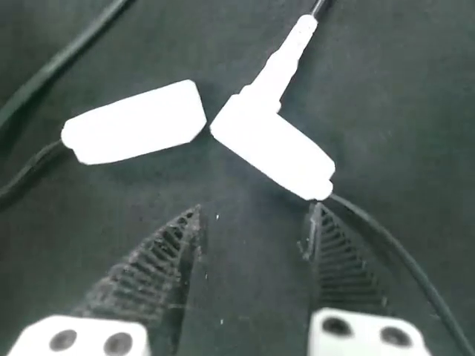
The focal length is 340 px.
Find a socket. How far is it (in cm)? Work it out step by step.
Pixel: (133, 130)
Edges: (67, 148), (202, 106)
Apparent size = sqrt((202 - 67)^2 + (148 - 106)^2) = 141 px
True size ≈ 5.5 cm
Distance from the camera = focal length * true size / apparent size = 340 * 5.5 / 141 = 13.3 cm
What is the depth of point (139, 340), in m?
0.07
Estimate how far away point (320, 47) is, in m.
0.14
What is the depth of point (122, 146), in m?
0.13
